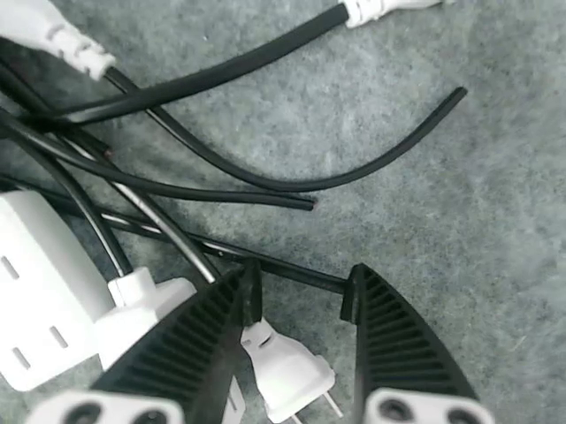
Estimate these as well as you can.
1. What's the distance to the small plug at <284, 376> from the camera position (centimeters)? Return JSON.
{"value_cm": 11.9}
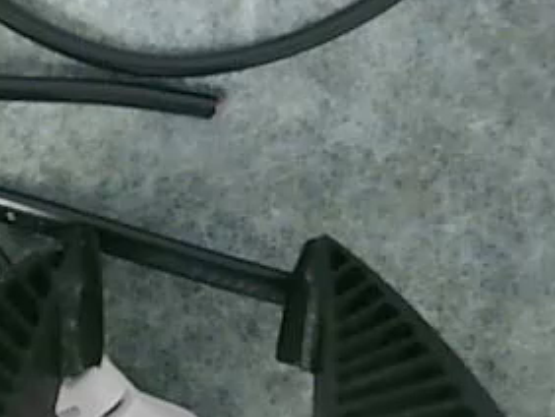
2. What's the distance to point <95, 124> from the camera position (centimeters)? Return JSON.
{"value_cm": 12.7}
